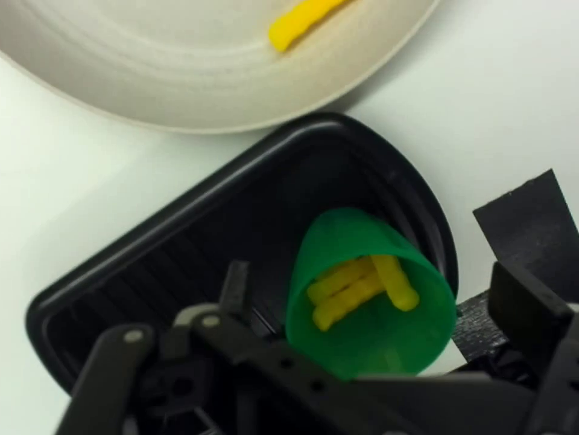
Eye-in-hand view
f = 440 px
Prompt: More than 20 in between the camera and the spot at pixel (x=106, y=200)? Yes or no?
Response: no

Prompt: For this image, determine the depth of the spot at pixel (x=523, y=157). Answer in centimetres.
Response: 25.8 cm.

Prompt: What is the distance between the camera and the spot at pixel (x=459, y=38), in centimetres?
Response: It's 23.0 cm away.

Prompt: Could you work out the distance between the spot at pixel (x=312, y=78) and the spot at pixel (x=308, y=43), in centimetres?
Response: Estimated: 1.9 cm.

